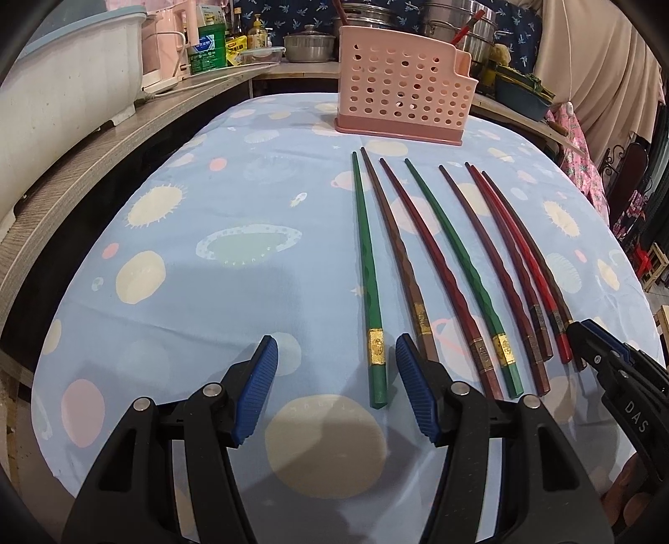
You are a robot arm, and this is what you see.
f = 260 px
The green chopstick near [368, 272] has a depth from the camera of fifteen centimetres.
Comparing the spot at pixel [423, 461] and the spot at pixel [352, 55], the smaller distance from the camera belongs to the spot at pixel [423, 461].
The camera sees the spot at pixel [356, 396] at a depth of eleven centimetres.
In this image, the depth of the spot at pixel [346, 357] is roughly twelve centimetres.
Measured from the camera, the spot at pixel [187, 414] is six centimetres away.
Measured in 3D, the distance from the green chopstick near [368, 272] to the spot at pixel [346, 357] is five centimetres.
Along the camera's viewing axis, the spot at pixel [535, 310] is fourteen centimetres out.
